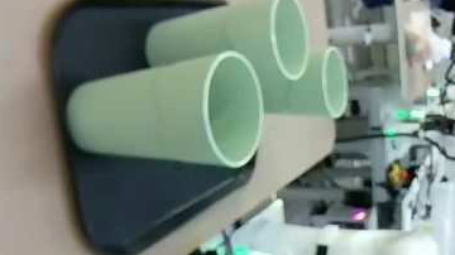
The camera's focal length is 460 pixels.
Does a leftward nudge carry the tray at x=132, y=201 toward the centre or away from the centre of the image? away from the centre
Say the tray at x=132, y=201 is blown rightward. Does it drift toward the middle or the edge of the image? the middle
